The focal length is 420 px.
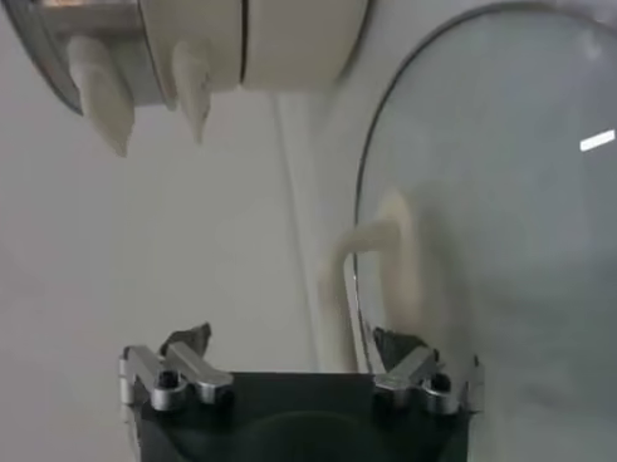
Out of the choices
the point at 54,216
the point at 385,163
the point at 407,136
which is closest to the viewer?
the point at 407,136

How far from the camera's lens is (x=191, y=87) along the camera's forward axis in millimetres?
240

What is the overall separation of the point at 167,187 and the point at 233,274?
15.4 cm

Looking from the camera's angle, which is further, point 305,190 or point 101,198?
point 101,198

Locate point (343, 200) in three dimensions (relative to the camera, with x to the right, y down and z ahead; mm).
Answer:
(29, -26, 354)

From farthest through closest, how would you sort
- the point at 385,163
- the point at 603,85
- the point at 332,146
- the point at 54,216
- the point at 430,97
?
the point at 54,216, the point at 332,146, the point at 385,163, the point at 430,97, the point at 603,85

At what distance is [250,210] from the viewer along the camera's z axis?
1.935 feet

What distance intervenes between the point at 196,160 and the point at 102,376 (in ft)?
1.033

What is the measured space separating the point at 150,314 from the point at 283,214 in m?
0.228

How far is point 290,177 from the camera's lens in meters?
0.597

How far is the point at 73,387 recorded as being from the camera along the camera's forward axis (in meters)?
0.483

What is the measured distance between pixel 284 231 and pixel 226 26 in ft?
1.235

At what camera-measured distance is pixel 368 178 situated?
0.966 feet

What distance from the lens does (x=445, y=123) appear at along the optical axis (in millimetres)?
206

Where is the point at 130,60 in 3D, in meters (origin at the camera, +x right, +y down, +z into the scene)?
(-0.104, -0.099, 0.234)

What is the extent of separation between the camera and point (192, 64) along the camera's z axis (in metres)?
0.236

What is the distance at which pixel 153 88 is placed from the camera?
26.0 cm

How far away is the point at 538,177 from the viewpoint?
16.0 cm

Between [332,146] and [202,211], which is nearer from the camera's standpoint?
[332,146]

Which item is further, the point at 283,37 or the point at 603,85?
the point at 283,37

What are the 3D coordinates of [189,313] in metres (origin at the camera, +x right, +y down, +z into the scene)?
(-0.158, 0.108, 0.535)

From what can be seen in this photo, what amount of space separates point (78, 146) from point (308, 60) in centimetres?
43.7

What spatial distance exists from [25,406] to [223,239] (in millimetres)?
315
